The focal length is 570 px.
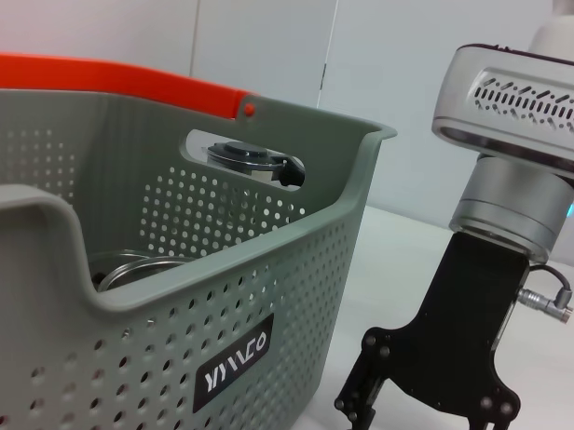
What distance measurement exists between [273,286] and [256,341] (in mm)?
25

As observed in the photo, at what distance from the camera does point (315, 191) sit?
40.5 cm

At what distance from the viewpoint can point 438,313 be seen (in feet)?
0.94

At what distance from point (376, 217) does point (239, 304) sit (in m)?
0.66

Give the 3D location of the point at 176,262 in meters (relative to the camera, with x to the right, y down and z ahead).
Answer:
(-0.068, 0.030, 0.348)

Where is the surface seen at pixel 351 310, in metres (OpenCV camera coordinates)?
(0.062, 0.091, 0.541)

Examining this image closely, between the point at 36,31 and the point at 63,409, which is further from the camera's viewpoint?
the point at 36,31

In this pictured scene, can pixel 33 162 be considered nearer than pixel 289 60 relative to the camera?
Yes

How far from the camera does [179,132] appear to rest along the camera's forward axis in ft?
1.48

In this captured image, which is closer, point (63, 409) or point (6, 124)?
point (63, 409)

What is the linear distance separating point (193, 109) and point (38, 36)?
13.1 centimetres

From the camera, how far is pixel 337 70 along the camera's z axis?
3.056 feet

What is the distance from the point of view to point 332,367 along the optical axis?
437mm

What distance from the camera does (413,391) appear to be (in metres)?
0.29

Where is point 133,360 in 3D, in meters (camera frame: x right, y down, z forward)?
(-0.048, 0.046, 0.179)

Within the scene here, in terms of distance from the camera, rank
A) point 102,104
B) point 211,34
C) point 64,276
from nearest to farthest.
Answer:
point 64,276
point 102,104
point 211,34

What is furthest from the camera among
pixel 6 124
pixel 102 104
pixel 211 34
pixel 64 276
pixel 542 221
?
pixel 211 34

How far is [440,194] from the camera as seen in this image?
35.08 inches

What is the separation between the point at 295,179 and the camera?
594 millimetres

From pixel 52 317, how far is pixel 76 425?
0.04 meters

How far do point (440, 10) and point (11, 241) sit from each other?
83.0 cm

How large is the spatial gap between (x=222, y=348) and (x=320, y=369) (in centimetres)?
16.4

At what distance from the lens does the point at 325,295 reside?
0.33m
